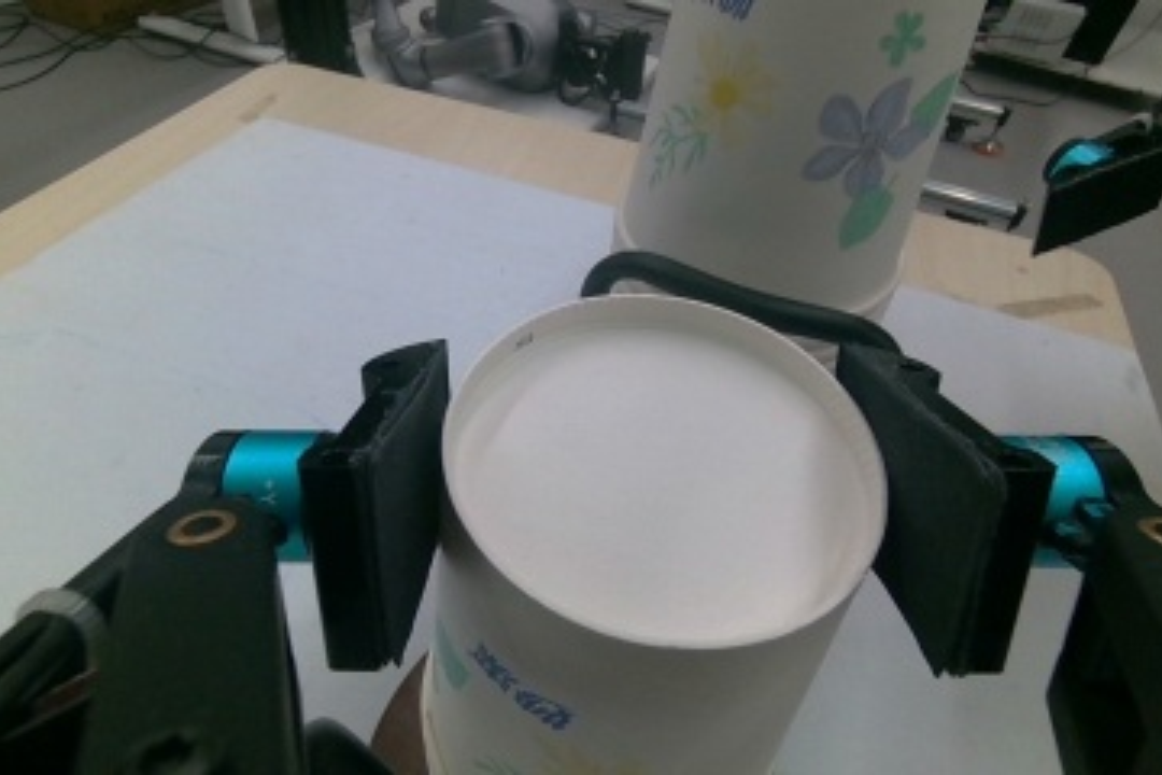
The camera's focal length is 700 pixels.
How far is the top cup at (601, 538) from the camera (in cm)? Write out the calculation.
Real size ~ 4.8 cm
Edge pixels: (448, 526), (869, 561)
Size in the image = sqrt((869 - 448)**2 + (561 - 526)**2) = 422 px
Depth = focal length * real size / size in the image = 700 * 4.8 / 422 = 8.0 cm
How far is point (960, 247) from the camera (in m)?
0.402
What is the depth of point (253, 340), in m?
0.296
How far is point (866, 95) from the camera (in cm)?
12.1
